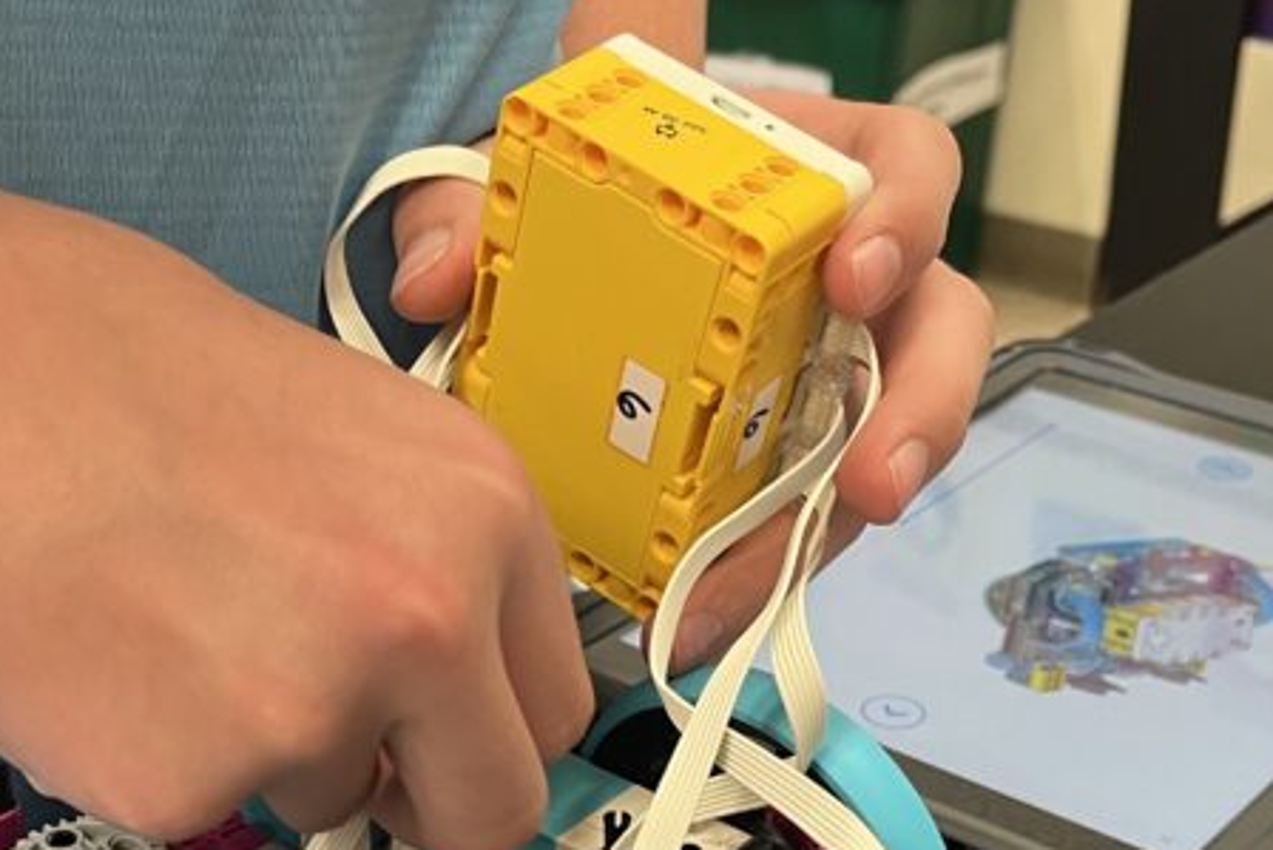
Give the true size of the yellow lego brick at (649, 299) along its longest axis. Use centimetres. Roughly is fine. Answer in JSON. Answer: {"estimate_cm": 9}
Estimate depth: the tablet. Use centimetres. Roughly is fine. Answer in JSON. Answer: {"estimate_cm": 74}
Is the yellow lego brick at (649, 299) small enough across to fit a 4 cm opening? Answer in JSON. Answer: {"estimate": false}
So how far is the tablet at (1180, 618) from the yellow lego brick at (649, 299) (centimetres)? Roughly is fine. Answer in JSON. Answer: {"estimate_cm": 26}
